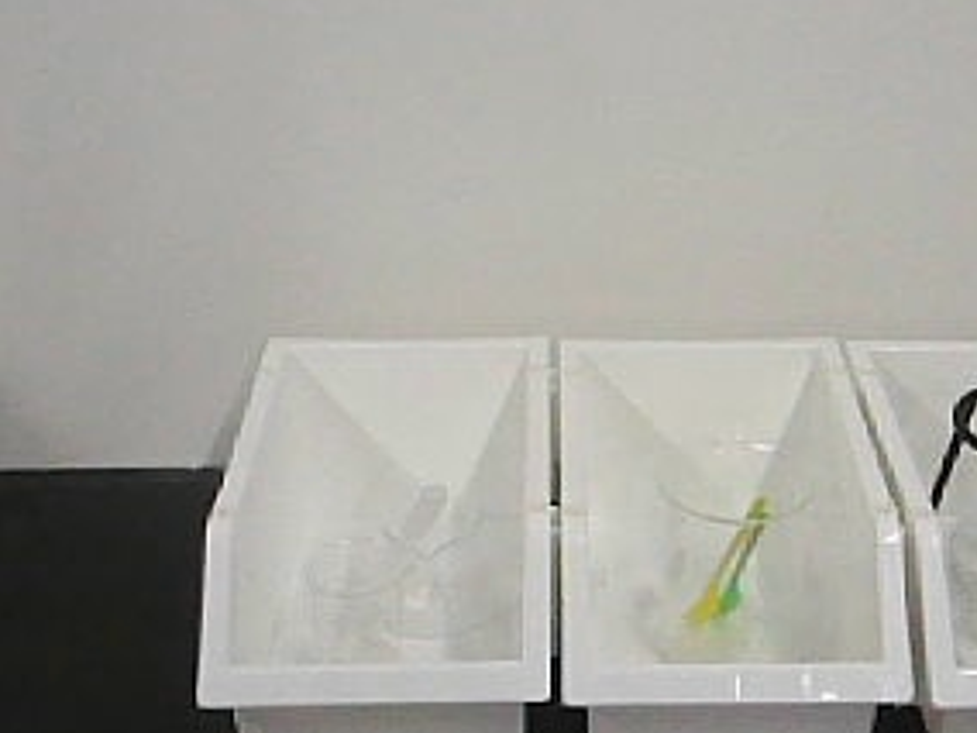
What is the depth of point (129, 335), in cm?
98.2
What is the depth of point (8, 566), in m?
0.927
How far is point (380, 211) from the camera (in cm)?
95.8
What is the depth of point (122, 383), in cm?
99.4
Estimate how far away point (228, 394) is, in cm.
99.7
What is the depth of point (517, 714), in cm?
76.0
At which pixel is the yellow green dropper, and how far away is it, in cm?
(720, 600), 86.0 cm
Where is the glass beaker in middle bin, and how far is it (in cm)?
(720, 521), 94.1 cm
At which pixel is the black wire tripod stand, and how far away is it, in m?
(964, 442), 0.927 m
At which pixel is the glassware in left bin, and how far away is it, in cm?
(393, 597), 88.0 cm
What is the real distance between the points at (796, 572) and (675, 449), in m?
0.102
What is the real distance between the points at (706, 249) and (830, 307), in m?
0.082
